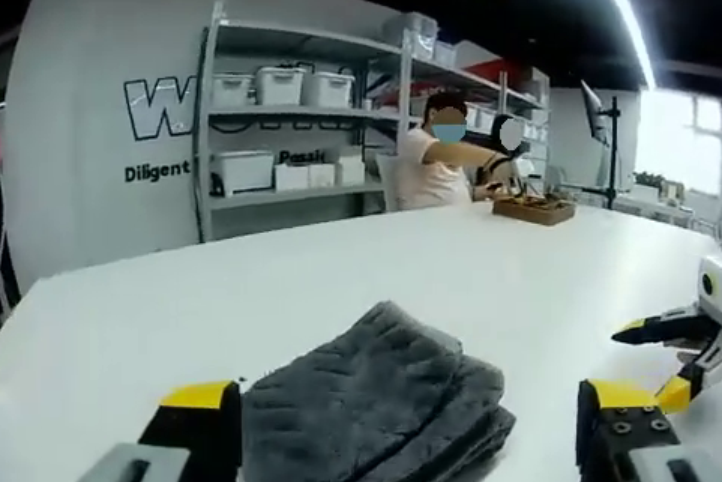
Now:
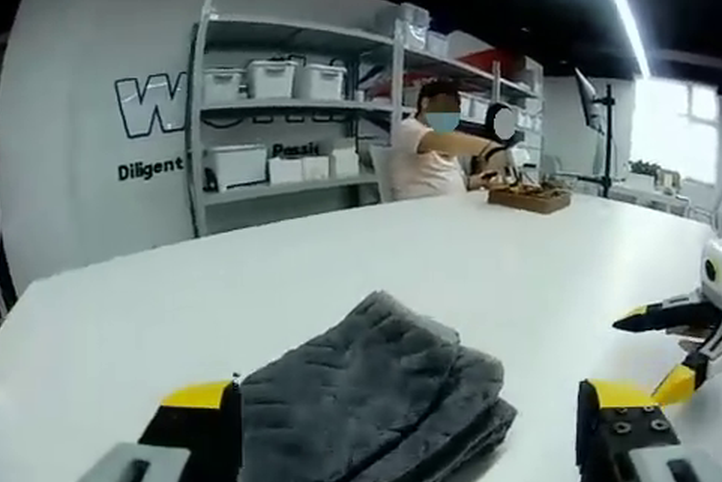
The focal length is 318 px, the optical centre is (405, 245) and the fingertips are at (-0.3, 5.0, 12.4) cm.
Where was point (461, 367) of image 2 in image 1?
[463, 375]
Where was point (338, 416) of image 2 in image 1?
[343, 421]
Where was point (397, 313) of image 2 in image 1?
[403, 322]
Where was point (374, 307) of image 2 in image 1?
[381, 316]
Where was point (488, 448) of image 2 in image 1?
[487, 453]
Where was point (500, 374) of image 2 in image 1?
[500, 382]
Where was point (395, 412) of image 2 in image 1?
[399, 417]
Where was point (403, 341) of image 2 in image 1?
[410, 350]
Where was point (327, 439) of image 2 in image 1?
[332, 443]
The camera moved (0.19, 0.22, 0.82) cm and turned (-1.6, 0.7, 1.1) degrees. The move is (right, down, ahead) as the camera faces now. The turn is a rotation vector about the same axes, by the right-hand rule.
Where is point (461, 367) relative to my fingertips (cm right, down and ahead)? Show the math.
Same point in image 1: (463, 375)
Lens distortion: small
Corrected for the turn = (463, 375) rotated by (1.6, -0.7, -1.1) degrees = (461, 363)
Disparity in y = 363 - 367 = -4 px, too small to triangulate
Depth by eye ≈ 18.6 cm
Right of the camera ≈ 3.5 cm
Down from the camera ≈ 7.6 cm
From the fingertips = (right, down, depth) - fingertips = (3.5, 7.6, 18.6) - (-0.3, 5.0, 12.4) = (3.8, 2.6, 6.2) cm
Would the fingertips close on that exact spot? no
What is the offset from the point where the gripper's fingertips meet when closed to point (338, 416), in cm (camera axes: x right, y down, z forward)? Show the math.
Same point in image 1: (343, 421)
Lens distortion: too large to triangulate
Depth by eye ≈ 14.6 cm
Right of the camera ≈ -3.5 cm
Down from the camera ≈ 8.9 cm
From the fingertips = (right, down, depth) - fingertips = (-3.5, 8.9, 14.6) - (-0.3, 5.0, 12.4) = (-3.2, 3.9, 2.2) cm
Would the fingertips close on that exact spot? no
